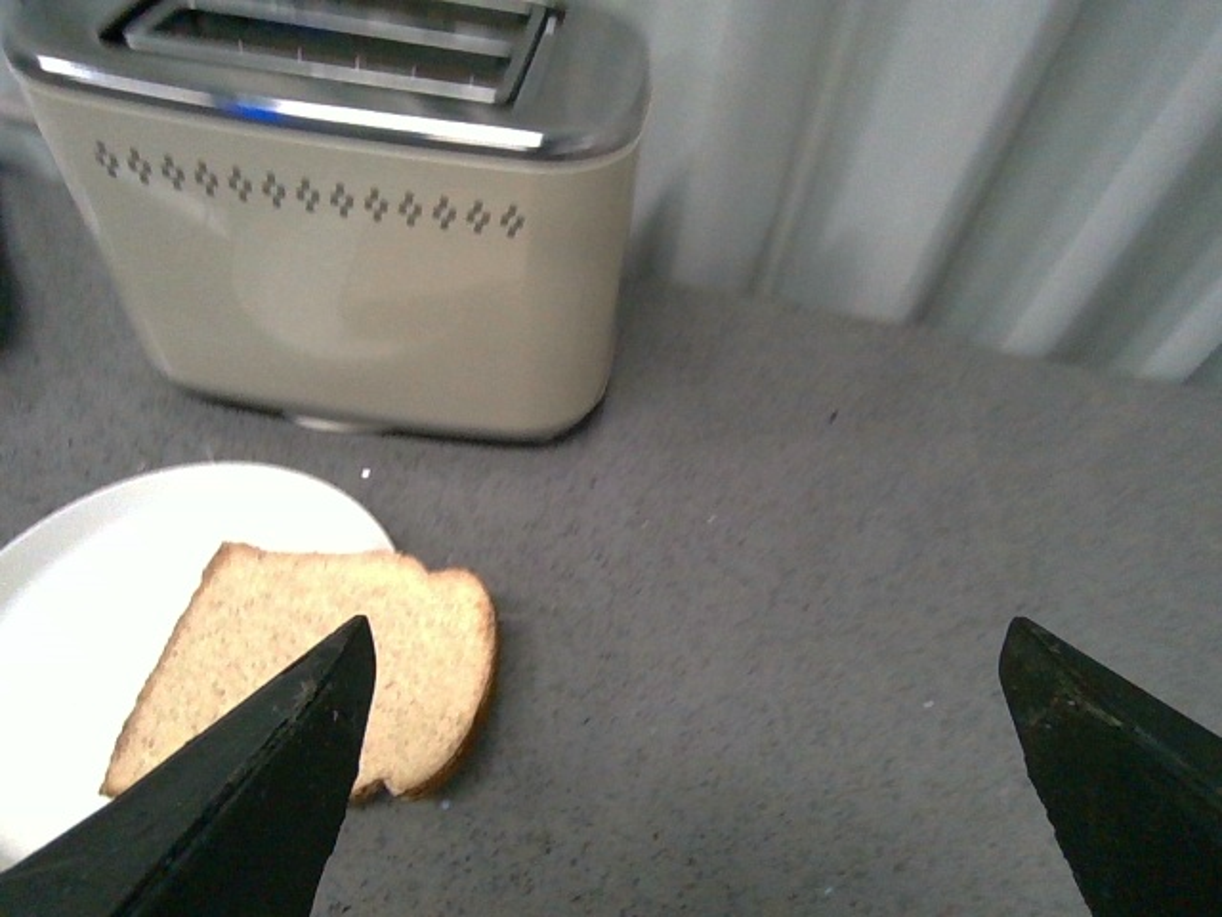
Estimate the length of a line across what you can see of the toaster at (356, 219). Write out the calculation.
Real size ≈ 23.2 cm
Edges: (84, 219), (629, 219)
Size in the image = 629 − 84 = 545 px
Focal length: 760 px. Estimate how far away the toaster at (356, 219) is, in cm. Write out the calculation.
Distance from the camera = focal length × real size / size in the image = 760 × 23.2 / 545 = 32.4 cm
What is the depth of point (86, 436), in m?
0.39
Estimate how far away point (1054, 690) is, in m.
0.09
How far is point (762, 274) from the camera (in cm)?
56.9
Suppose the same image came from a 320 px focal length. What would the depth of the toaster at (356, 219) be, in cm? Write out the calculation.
Distance from the camera = focal length × real size / size in the image = 320 × 23.2 / 545 = 13.6 cm
